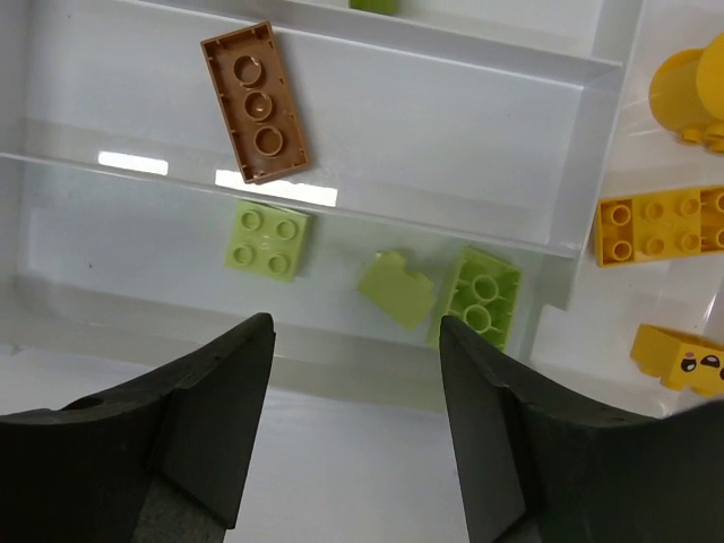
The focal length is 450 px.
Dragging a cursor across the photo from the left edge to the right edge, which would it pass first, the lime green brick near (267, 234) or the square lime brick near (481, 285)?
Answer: The lime green brick
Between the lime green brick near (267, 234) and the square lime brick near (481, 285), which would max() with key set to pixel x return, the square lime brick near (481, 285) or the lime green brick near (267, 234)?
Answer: The square lime brick
